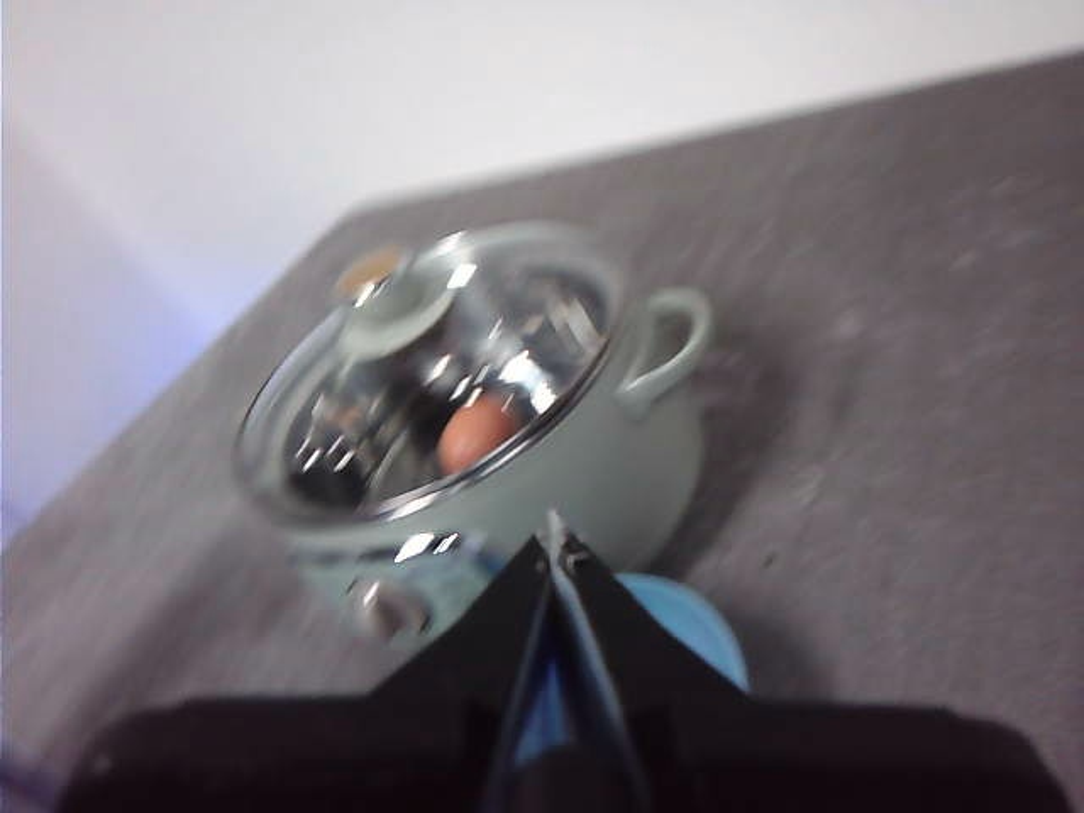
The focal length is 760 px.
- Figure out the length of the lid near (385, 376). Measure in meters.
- Estimated 0.219 meters.
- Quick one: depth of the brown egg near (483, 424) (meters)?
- Roughly 0.440 meters from the viewpoint.
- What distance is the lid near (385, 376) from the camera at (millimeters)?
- I'd say 487 millimeters.
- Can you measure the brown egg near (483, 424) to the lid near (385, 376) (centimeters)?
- approx 8.7 centimeters
